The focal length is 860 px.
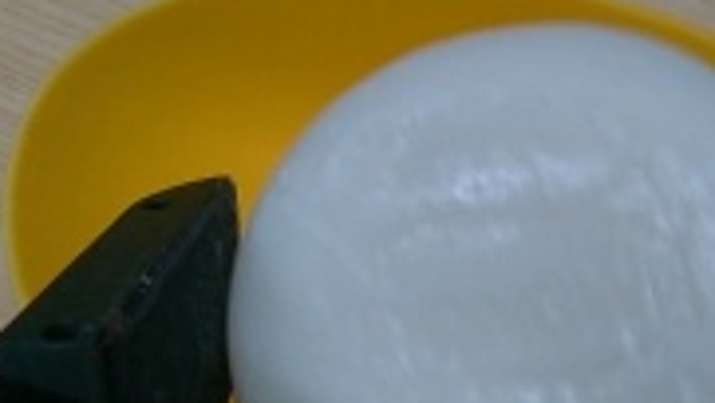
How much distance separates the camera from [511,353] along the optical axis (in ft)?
0.243

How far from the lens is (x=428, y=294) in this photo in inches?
3.27

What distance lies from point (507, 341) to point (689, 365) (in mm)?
17

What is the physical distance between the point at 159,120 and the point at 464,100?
0.049 meters

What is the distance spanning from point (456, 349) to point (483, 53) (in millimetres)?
34

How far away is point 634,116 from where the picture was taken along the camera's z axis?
85 mm

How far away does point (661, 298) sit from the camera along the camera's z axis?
7.6cm

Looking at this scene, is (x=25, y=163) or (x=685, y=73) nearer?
(x=685, y=73)

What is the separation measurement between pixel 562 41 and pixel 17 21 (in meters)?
0.135

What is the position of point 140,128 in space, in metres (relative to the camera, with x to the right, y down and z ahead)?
(-0.029, -0.010, 0.119)

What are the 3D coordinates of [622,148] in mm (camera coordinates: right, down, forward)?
(26, -5, 83)

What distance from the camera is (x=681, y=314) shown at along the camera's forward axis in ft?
0.250

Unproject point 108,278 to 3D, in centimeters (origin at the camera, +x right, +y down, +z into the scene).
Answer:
(-2.1, 0.7, 7.6)

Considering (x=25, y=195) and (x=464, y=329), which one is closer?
(x=464, y=329)

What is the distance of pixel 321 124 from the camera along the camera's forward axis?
0.292ft

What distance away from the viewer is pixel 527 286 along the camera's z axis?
0.261ft

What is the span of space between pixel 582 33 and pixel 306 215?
3.7 cm

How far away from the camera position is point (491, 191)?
0.085m

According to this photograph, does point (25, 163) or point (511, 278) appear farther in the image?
point (25, 163)

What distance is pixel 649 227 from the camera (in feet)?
0.261
